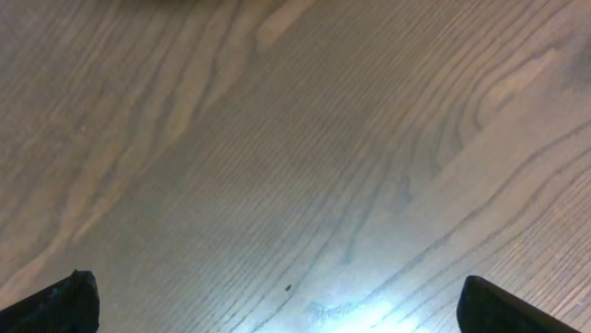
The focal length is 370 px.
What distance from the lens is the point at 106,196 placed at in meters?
0.298

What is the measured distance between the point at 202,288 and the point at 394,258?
170 mm

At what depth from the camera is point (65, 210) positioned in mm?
295

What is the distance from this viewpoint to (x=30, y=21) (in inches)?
11.21

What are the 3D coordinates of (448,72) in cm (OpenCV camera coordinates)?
(13.2, -8.1, 32.1)

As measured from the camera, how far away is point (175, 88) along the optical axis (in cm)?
29.9

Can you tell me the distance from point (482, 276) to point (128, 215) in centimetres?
31.6

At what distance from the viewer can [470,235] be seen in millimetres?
331

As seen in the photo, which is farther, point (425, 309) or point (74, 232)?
point (425, 309)

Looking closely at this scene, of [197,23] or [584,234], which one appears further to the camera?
[584,234]

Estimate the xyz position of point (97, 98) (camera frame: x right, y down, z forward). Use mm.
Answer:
(-164, -56, 293)

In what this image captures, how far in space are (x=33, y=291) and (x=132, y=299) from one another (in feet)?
0.273

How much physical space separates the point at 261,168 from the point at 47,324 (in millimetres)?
240

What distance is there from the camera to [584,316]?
0.346 m

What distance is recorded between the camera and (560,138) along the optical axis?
335 millimetres

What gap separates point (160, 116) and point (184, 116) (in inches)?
0.81

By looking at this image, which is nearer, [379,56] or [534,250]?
[379,56]

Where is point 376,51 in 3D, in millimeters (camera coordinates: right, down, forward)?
(69, -98, 314)

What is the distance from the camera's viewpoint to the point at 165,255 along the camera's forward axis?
30.5 cm

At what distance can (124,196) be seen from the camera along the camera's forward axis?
0.299 m

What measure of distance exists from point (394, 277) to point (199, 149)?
0.670ft
